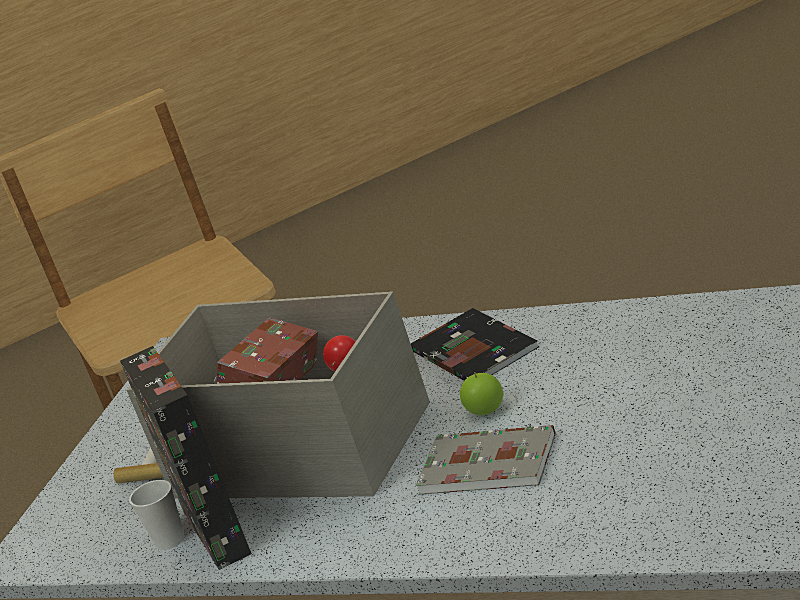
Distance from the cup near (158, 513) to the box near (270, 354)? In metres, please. 0.31 m.
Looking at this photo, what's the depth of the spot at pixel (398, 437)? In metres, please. 2.93 m.
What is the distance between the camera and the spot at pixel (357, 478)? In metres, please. 2.83 m.
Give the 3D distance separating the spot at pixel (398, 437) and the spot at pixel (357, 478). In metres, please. 0.13 m.
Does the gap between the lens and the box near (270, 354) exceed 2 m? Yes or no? Yes.
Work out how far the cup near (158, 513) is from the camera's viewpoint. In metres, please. 2.83 m.
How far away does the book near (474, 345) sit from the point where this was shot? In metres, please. 3.14 m.
